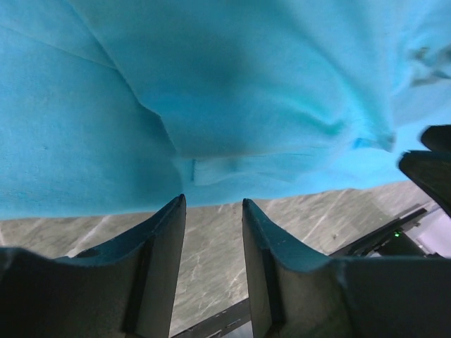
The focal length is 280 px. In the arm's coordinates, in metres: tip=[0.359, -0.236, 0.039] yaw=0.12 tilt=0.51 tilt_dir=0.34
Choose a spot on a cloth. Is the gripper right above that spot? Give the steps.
Cloth: pixel (138, 102)
Where the gripper would land: (200, 183)
Offset right in the image ≈ -0.023 m
Offset up in the image ≈ 0.058 m
Image right, in the arm's axes = (cos(yaw), sin(yaw)) = (cos(0.12), sin(0.12)) = (0.993, 0.120)
Image up, in the arm's axes = (-sin(yaw), cos(yaw)) = (-0.120, 0.993)
Move = offset right × image right + offset up × image up = -0.023 × (0.993, 0.120) + 0.058 × (-0.120, 0.993) = (-0.030, 0.055) m
New position = tip + move = (0.359, -0.236) + (-0.030, 0.055) = (0.329, -0.181) m
Length of the move = √((-0.030)² + 0.055²) = 0.063 m
Lined up (within 0.02 m)? 0.063 ≥ 0.02, so no
